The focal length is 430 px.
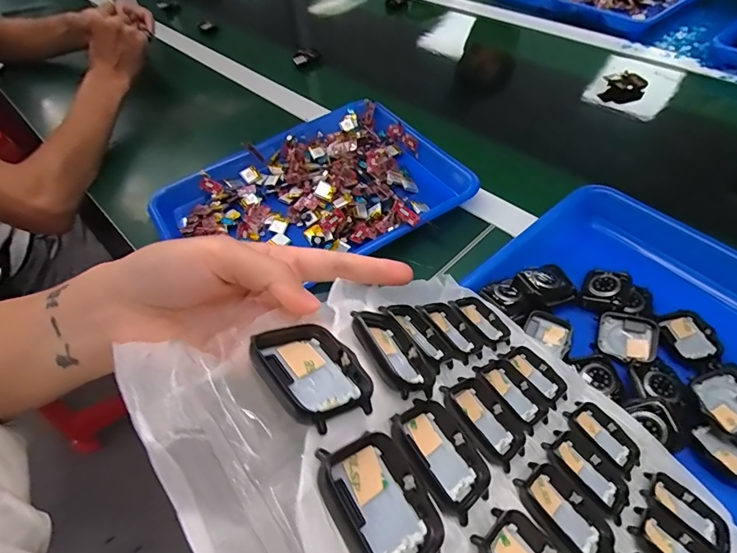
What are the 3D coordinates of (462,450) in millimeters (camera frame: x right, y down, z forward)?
(41, 76, 188)

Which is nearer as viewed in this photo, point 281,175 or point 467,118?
point 281,175

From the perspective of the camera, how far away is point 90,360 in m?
0.231

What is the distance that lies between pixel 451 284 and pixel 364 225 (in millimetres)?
166

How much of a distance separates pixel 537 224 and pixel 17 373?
0.409 m

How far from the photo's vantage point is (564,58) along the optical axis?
1.497m

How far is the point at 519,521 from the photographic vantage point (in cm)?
17.3

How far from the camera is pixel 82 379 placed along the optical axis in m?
0.251

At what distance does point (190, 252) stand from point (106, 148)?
2.072ft

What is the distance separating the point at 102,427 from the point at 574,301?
124.0 cm

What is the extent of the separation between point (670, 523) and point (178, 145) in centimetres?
75.4

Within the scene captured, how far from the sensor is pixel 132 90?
0.749 meters

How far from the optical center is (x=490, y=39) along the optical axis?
134.3cm

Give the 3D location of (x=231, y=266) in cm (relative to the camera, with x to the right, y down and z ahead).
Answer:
(-6.4, -0.5, 19.9)

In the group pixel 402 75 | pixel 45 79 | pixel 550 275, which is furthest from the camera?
pixel 402 75

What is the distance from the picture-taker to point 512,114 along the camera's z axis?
1.631 metres

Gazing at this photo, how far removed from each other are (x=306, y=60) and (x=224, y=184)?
351 mm

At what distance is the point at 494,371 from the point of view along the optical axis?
269mm

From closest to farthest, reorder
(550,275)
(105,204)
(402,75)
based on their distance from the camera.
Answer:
(550,275) < (105,204) < (402,75)

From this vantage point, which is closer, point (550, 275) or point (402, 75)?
point (550, 275)

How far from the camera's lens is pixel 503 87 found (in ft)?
5.019

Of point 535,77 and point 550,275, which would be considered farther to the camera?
point 535,77

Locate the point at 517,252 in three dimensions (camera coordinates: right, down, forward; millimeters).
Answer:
(135, -22, 390)
